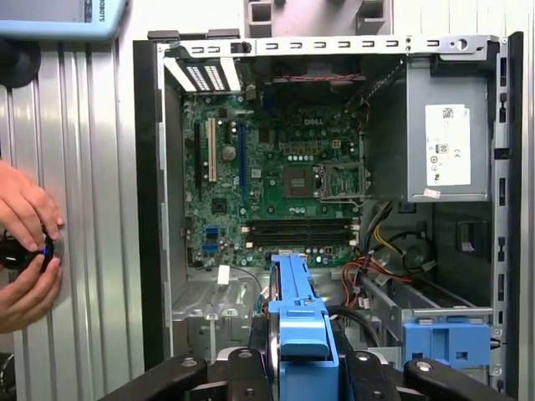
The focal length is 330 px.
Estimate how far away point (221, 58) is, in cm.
30.8
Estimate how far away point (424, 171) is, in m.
0.319
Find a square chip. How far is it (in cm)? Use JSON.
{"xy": [298, 179], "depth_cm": 46.0}
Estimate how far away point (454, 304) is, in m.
0.347
